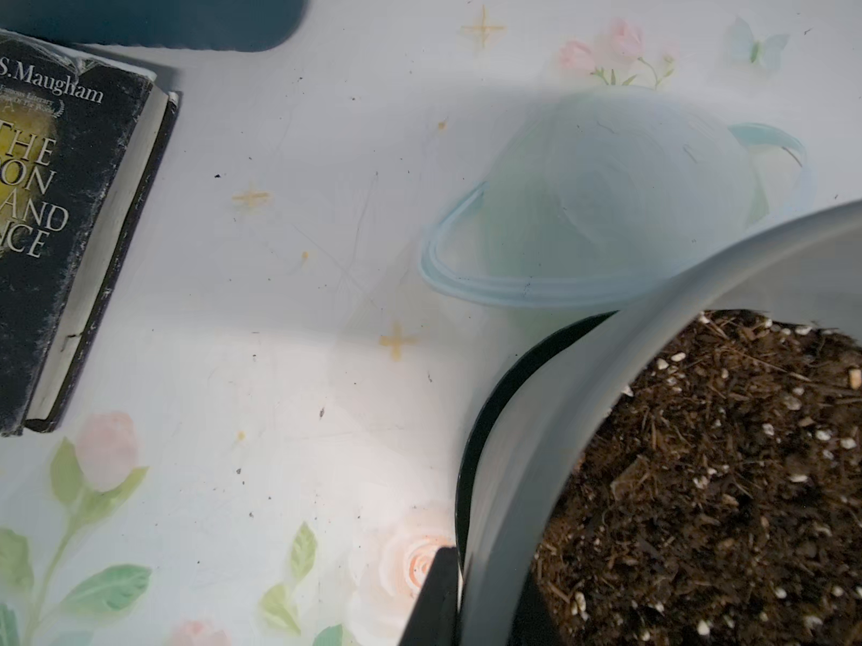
How far should you strafe to line up with the worn black book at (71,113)? Measure in millimeters.
left 250 mm

How far ahead along the tool axis is the worn black book from the TCP? Measure in millimeters.
roughly 198 mm

Should the arm shift up or down, in the image from its camera, to be aimed at the worn black book?
up

